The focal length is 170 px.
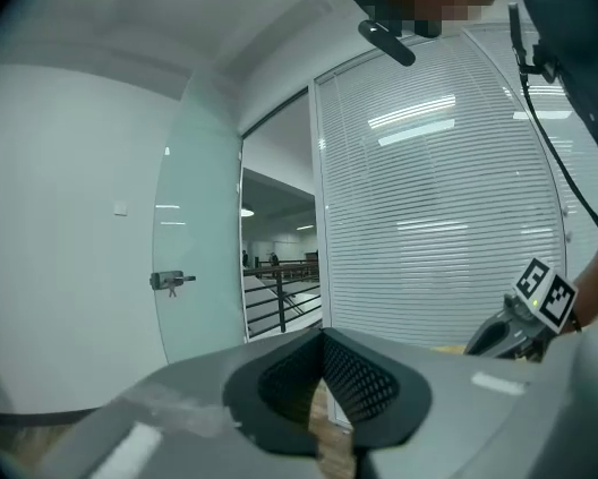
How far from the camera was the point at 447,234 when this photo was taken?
21.21 inches

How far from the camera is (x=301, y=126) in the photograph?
80.51 inches

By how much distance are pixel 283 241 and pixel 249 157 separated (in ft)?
4.97

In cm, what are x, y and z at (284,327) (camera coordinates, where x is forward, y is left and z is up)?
(216.5, 20.3, -119.2)

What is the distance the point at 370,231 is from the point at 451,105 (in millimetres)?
734

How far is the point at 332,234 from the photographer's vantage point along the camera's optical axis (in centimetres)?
86.5

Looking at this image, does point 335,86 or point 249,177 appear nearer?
point 335,86

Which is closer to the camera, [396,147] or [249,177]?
[396,147]

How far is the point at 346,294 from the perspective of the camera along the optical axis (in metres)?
0.80

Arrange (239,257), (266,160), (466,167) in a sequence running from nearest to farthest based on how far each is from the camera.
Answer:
1. (466,167)
2. (239,257)
3. (266,160)

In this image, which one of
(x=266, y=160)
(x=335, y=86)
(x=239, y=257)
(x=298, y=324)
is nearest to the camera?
(x=335, y=86)

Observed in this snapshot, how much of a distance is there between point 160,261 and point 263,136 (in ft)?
6.61

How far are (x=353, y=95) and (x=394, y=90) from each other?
0.24 metres

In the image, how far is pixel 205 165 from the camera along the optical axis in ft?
3.32

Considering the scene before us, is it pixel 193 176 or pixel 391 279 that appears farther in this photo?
pixel 193 176

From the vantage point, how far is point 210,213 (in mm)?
1077

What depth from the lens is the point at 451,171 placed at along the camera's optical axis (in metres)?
0.53

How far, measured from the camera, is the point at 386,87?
68.1cm

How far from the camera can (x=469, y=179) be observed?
47.8 cm

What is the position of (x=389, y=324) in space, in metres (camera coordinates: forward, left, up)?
(0.663, -0.400, -0.386)

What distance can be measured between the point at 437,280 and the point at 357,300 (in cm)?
37.2

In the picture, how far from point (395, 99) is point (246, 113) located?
1436 mm

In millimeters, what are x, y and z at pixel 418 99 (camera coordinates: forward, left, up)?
(584, -574, 701)
